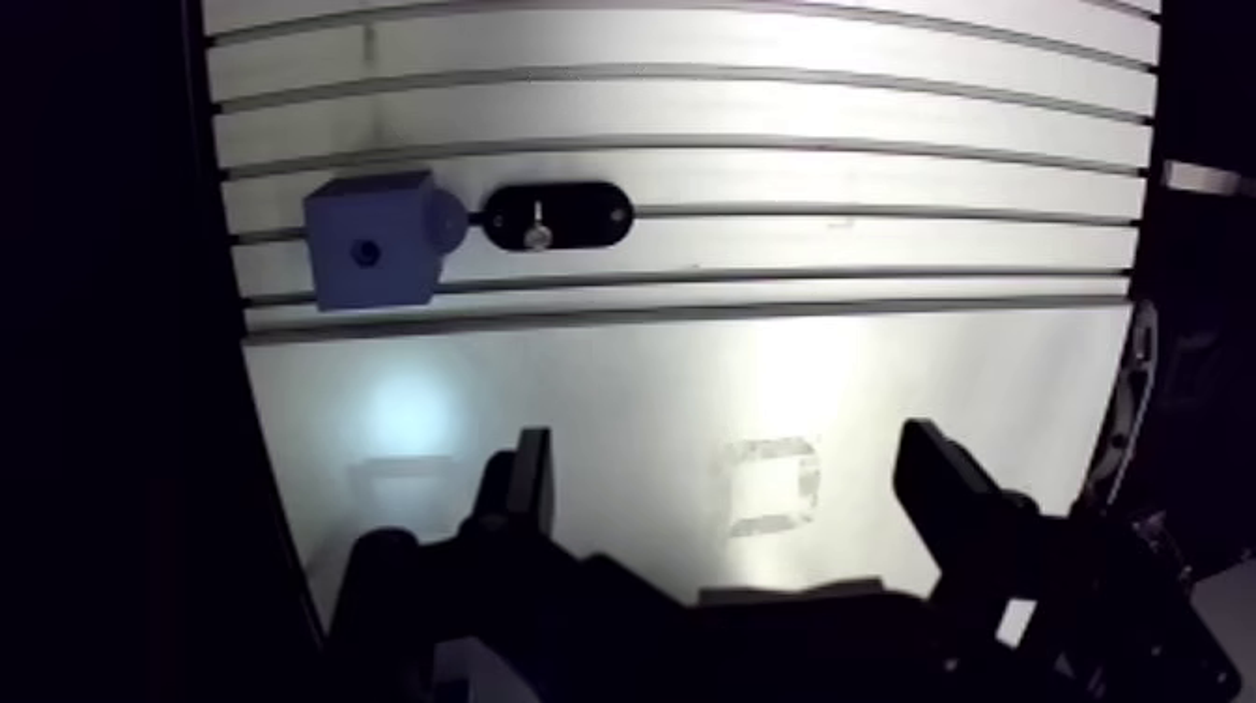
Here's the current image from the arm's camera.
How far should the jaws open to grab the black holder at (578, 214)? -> 4.4 cm
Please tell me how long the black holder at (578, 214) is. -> 11.1 cm
